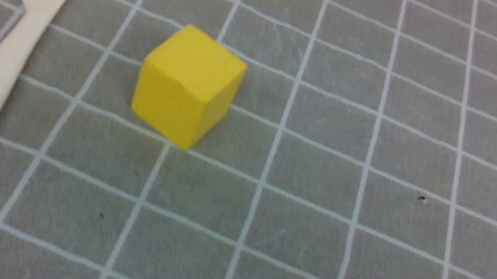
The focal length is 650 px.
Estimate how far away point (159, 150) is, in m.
0.307
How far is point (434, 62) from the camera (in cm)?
39.6
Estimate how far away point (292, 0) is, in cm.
39.3
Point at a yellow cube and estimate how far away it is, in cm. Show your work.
Location: (188, 85)
Edge pixels: (153, 128), (217, 42)
Span in pixels = √((217 − 153)² + (128 − 42)²) = 107 px
Actual span ≈ 5.0 cm
Distance = focal length × actual span / span in pixels = 650 × 5.0 / 107 = 30.4 cm
